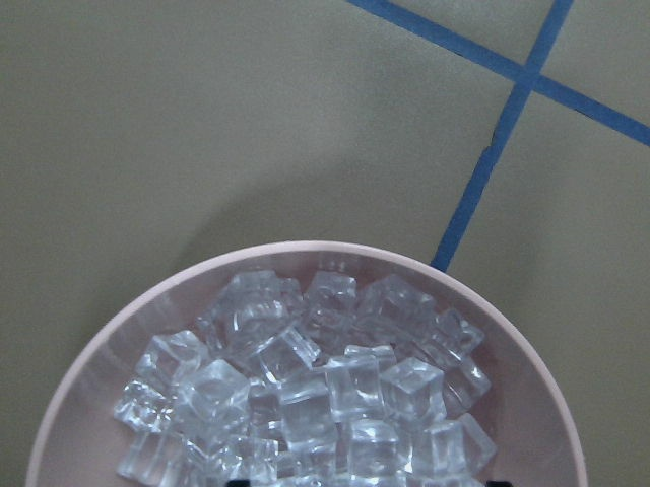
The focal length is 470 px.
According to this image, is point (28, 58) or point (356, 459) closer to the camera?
point (356, 459)

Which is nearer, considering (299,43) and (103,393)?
(103,393)

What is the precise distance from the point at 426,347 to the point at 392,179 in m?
0.101

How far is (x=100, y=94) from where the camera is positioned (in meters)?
0.258

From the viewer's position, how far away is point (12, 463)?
0.850 ft

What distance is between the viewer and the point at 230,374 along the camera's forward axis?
0.691 ft

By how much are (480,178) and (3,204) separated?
0.871 feet

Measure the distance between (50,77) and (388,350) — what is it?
0.762 feet

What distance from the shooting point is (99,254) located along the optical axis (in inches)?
10.22

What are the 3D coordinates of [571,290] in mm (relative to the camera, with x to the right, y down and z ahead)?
(139, 28, 267)

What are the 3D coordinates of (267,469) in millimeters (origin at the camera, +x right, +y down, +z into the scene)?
(-26, 100, 207)

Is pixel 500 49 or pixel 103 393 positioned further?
pixel 500 49

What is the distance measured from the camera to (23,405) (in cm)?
25.9

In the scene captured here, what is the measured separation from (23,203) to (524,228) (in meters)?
0.279

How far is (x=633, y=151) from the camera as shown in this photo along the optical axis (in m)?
0.267

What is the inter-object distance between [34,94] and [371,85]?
0.186 m

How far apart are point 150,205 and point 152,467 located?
0.133 metres

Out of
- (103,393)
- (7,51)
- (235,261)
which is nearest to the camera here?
(235,261)

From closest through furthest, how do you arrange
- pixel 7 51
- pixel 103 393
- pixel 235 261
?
pixel 235 261, pixel 103 393, pixel 7 51

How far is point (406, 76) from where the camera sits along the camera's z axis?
263 millimetres

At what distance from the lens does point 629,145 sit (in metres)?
0.267

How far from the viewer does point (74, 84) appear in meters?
0.258

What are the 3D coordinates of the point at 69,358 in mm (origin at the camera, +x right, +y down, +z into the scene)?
(-142, 65, 260)
